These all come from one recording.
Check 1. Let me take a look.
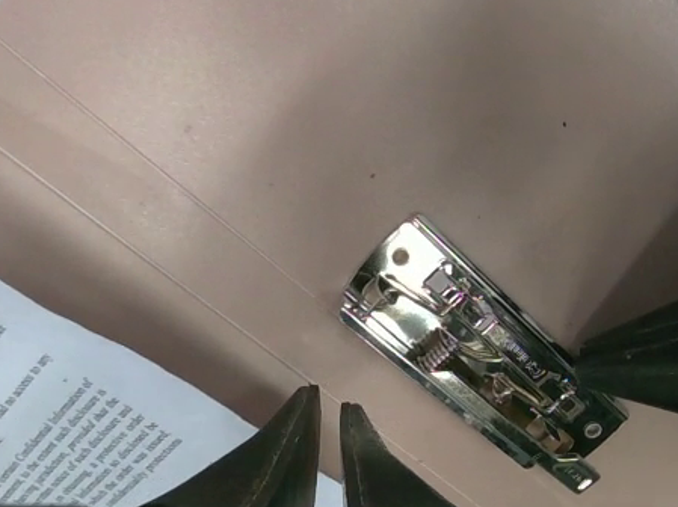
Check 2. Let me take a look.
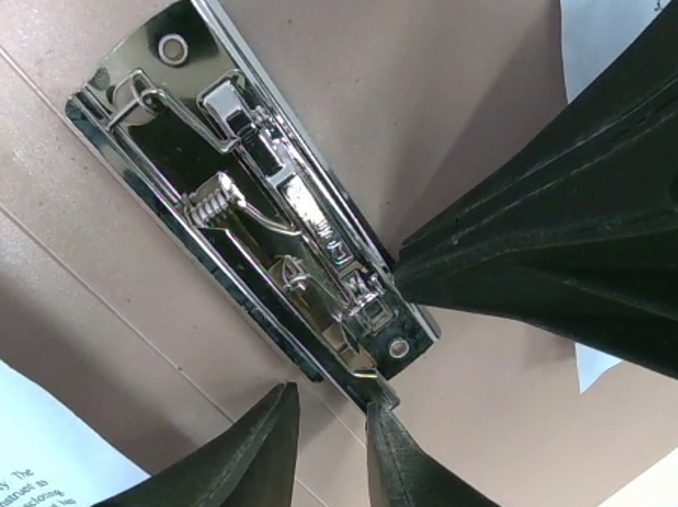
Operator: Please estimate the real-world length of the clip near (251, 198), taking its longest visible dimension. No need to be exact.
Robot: 4 inches
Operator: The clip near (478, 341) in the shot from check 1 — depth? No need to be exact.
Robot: 7 inches
